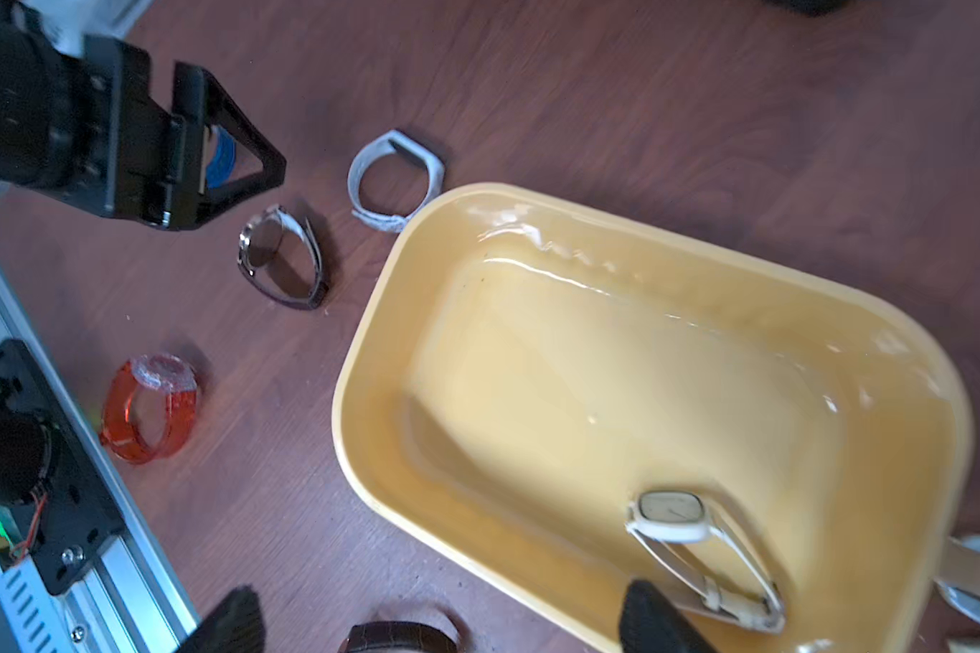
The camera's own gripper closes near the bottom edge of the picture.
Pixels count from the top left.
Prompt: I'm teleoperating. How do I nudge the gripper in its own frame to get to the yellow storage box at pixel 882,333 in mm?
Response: Right 175 millimeters, up 3 millimeters and forward 115 millimeters.

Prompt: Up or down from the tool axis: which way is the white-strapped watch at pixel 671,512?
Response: Down.

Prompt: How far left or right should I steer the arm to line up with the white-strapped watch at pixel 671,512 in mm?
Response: Right 111 millimeters.

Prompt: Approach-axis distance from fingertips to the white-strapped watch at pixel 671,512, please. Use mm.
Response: 120 millimeters.

